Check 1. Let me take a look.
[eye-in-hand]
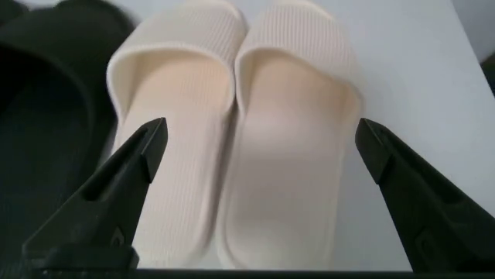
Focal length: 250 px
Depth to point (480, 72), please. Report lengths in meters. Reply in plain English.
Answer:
I'd estimate 0.259 m.
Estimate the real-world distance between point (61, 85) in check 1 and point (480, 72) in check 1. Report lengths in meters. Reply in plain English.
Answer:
Looks like 0.435 m.
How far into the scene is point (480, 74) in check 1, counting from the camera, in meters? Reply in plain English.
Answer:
Roughly 0.258 m from the viewpoint.
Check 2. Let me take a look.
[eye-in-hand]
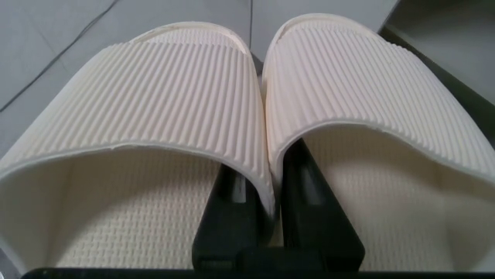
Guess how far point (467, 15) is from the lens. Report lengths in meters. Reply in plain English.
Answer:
Around 0.380 m.
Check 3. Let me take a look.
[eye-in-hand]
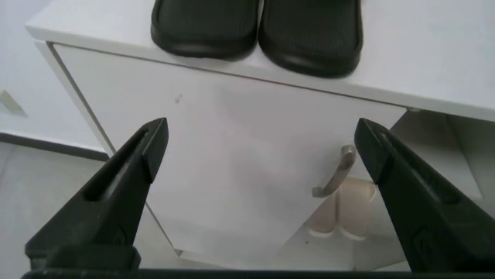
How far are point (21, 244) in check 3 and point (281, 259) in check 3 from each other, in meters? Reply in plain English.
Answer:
I'd say 0.744 m.
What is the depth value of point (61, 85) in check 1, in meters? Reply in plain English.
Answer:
Estimated at 0.264 m.
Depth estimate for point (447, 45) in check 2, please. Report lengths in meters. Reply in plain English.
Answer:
Maybe 0.380 m.
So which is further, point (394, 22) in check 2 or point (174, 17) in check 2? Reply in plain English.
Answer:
It would be point (174, 17) in check 2.
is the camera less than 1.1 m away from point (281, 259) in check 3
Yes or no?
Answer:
yes
